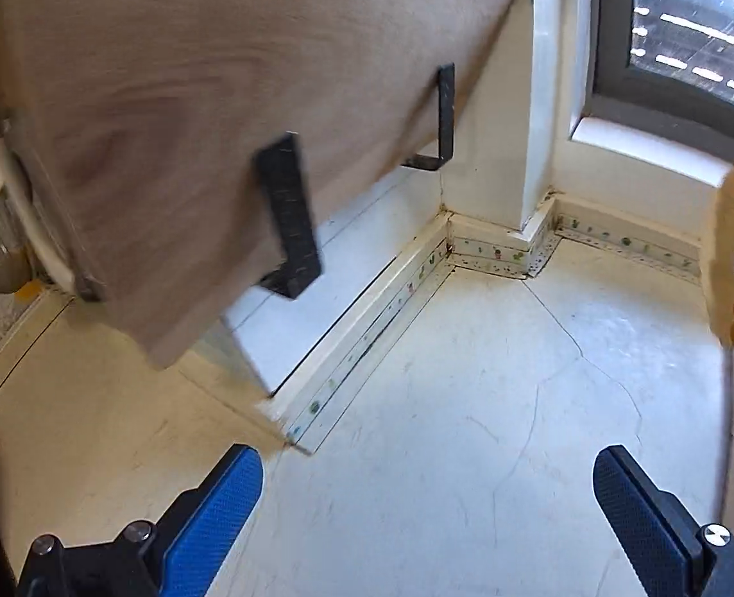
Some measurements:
Say whether point (254, 74) is located less than 0.08 m from the camera that shot this. (Y/N)
N.

Compute the depth difference, point (561, 300) minus the wooden wall cabinet at (201, 95).
Approximately 0.250 m.

Say the depth of the white counter at (457, 448).
Approximately 0.264 m.

